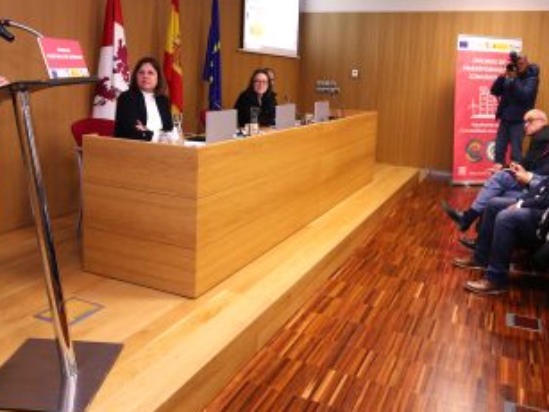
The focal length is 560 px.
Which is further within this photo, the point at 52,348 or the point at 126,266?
the point at 126,266

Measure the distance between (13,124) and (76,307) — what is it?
185 cm

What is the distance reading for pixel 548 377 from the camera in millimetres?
2685

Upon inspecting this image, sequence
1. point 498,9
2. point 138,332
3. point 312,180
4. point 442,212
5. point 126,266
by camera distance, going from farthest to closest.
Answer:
1. point 498,9
2. point 442,212
3. point 312,180
4. point 126,266
5. point 138,332

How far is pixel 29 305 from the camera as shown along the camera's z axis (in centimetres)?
295

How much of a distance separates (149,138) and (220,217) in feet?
2.58

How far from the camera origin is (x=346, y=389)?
257cm

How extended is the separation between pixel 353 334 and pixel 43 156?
282cm

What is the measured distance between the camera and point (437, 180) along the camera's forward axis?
7.83 metres

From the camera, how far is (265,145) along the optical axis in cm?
362

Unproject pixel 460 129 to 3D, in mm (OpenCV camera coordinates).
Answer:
(2460, -1005, 7216)

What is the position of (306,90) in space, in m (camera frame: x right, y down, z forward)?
(0.51, -1.79, 8.59)

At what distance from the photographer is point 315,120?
494cm

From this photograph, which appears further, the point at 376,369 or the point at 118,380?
the point at 376,369

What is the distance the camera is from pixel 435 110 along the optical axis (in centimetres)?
784

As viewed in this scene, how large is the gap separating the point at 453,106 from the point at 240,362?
609 centimetres

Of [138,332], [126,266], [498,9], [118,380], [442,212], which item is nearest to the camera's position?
[118,380]

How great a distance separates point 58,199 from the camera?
471cm

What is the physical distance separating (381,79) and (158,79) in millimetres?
4987

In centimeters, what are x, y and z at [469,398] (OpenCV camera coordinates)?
(88, 86, 251)

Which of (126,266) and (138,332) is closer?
(138,332)

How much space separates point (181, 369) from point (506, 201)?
2.74m

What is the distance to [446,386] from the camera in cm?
261
